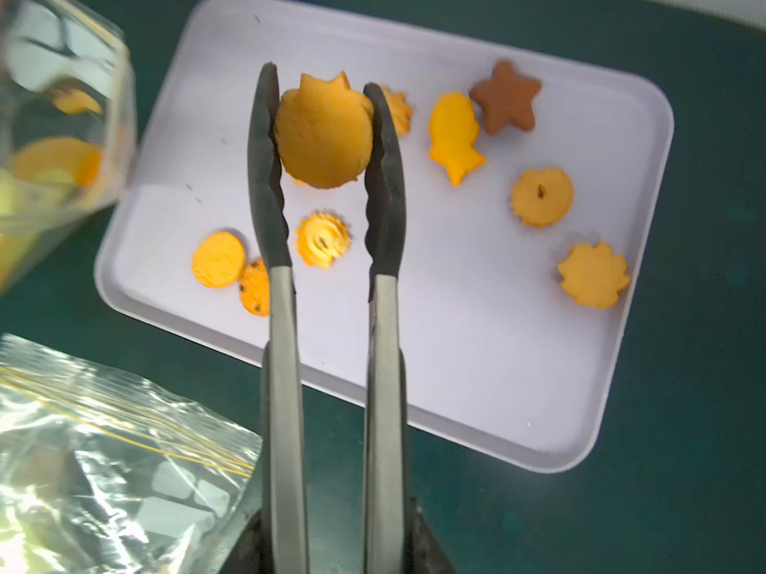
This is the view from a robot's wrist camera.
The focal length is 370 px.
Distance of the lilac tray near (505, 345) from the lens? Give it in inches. 10.3 in
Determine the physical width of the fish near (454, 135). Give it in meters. 0.035 m
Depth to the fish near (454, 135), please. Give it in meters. 0.271 m
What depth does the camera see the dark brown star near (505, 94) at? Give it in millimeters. 270 mm
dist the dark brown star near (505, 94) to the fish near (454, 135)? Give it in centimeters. 4.6 cm
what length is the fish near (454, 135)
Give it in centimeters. 6.2 cm
